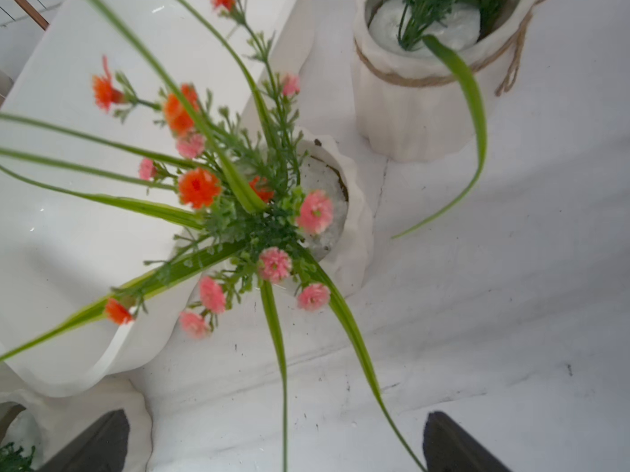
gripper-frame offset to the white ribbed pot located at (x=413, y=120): 7.9 cm right, 7.5 cm up, 12.7 cm forward.
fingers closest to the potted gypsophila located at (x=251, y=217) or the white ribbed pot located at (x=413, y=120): The potted gypsophila.
